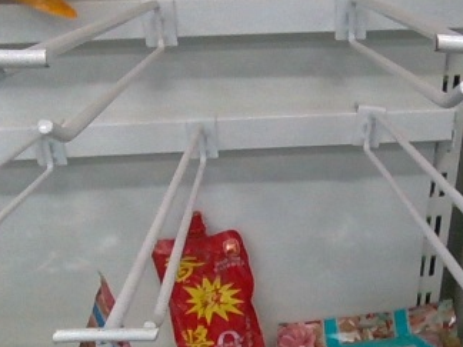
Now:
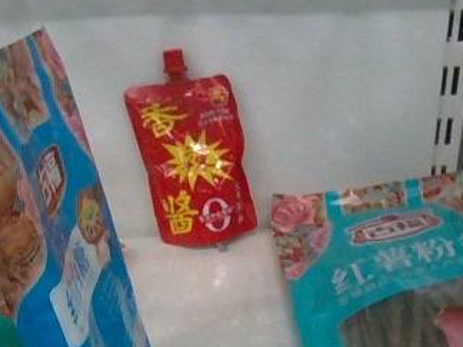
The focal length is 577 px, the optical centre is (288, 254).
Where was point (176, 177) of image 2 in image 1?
[195, 314]
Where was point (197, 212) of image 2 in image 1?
[213, 342]
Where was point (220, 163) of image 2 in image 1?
[232, 301]
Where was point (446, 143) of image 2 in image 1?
[430, 275]
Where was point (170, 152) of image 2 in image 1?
[190, 293]
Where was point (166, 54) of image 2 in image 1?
[187, 217]
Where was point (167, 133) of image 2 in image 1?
[187, 277]
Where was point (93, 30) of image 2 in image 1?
[125, 199]
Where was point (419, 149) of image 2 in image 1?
[406, 281]
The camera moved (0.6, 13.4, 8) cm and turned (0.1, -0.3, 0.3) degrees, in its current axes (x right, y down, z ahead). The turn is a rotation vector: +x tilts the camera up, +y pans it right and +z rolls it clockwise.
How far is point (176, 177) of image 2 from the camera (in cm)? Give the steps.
Match in image 1: (195, 314)
Lens distortion: small
Without the rotation = (195, 314) rotated by (-0.1, 0.3, -0.3) degrees = (198, 315)
Parallax in y = 315 - 177 = 138 px
Pixels from centre = 315 - 254 = 61 px
Depth = (focal length · move down - pixels from centre · move ahead) / parallax = (577 · 13.4 - 61 · 8) / 138 = (7731.8 - 488) / 138 = 7243.8 / 138 = 52.5 cm
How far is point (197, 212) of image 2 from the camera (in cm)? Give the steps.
Match in image 1: (213, 342)
Lens distortion: small
Without the rotation = (213, 342) rotated by (-0.1, 0.3, -0.3) degrees = (217, 343)
Parallax in y = 343 - 212 = 131 px
Pixels from centre = 343 - 254 = 89 px
Depth = (focal length · move down - pixels from centre · move ahead) / parallax = (577 · 13.4 - 89 · 8) / 131 = (7731.8 - 712) / 131 = 7019.8 / 131 = 53.6 cm
